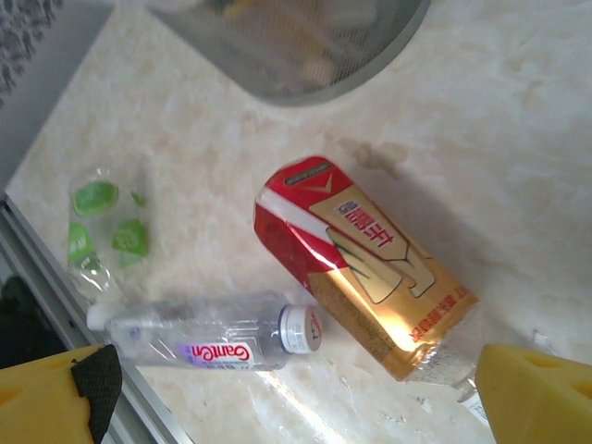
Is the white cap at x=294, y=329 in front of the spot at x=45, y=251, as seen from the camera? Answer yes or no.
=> yes
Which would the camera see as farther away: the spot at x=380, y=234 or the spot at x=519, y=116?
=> the spot at x=519, y=116
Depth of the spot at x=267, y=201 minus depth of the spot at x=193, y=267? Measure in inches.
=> -4.4 inches
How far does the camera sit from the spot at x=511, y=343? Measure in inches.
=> 8.4 inches
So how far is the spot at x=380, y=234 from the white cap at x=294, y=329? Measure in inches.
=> 3.3 inches
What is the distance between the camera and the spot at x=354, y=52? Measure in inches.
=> 10.8 inches
